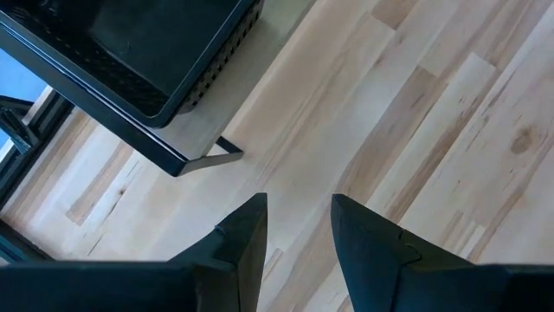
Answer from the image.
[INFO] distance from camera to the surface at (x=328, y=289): 33.2 cm
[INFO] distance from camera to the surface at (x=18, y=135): 31.7 cm
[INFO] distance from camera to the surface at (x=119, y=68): 17.8 cm
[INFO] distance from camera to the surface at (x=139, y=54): 18.7 cm
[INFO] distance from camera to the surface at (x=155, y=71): 18.5 cm
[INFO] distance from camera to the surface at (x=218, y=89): 19.2 cm
